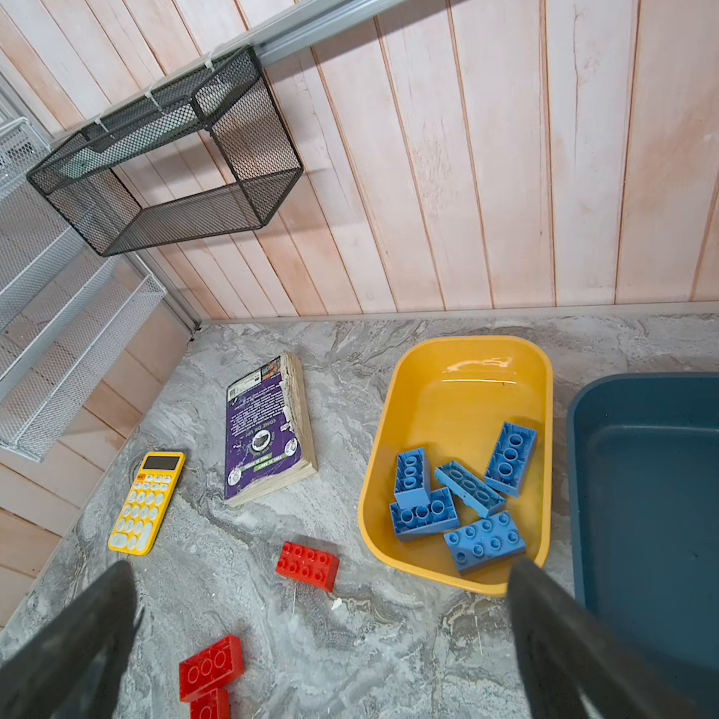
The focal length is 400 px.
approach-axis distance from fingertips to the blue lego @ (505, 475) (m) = 0.234
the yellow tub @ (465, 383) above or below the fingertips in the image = above
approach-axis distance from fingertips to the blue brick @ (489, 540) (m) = 0.190
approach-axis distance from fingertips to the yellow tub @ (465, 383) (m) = 0.362
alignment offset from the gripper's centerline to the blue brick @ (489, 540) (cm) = right 15.7, down 22.0
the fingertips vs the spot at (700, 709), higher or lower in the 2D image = higher
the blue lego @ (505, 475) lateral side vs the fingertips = right
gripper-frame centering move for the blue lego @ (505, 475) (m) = right 0.184, down 0.188
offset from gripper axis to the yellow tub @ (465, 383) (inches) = right 7.3, down 6.6
